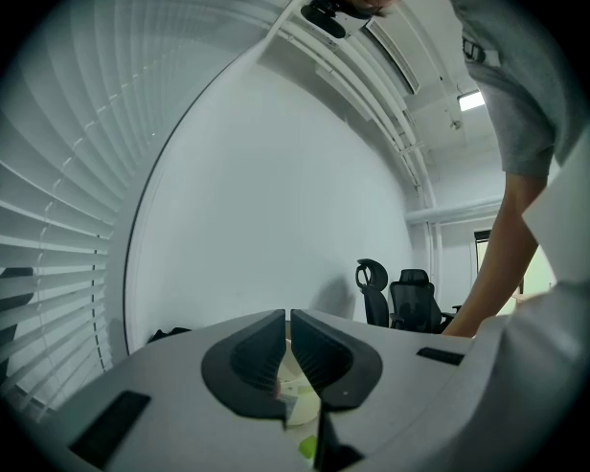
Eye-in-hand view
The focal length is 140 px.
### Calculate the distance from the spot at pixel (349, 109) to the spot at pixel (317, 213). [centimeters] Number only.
195.1

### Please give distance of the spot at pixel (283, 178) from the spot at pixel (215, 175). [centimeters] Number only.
37.1

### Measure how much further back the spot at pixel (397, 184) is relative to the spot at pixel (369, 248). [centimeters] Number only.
91.0

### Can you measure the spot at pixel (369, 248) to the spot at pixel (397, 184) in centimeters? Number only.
175.7

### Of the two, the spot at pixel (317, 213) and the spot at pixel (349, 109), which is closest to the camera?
spot at pixel (317, 213)

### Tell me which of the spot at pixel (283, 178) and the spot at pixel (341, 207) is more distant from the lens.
spot at pixel (341, 207)

